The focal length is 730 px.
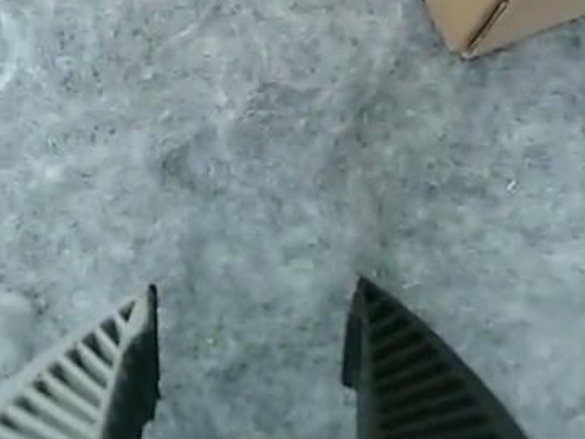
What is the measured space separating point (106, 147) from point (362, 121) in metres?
0.06

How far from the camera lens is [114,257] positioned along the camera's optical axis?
0.524 feet

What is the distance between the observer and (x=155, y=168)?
16.5 centimetres

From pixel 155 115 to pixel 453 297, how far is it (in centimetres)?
7.9

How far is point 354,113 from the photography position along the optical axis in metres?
0.17

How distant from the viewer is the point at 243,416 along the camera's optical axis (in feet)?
0.51

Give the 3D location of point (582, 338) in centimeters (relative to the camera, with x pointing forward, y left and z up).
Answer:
(16.3, -6.2, -2.5)

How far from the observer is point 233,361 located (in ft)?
0.51

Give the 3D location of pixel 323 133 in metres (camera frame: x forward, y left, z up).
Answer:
(0.170, -0.007, 0.020)

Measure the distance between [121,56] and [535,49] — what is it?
0.323 feet

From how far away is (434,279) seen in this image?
0.536ft

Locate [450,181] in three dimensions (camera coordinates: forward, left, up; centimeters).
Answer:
(17.0, -3.6, 0.9)

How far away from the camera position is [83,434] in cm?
9.5

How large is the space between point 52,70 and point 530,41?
113 mm

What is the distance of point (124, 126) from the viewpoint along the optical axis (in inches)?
6.59

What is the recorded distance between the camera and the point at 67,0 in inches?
6.85

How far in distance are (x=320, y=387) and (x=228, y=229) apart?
39 millimetres

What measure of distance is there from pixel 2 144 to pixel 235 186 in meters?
0.05
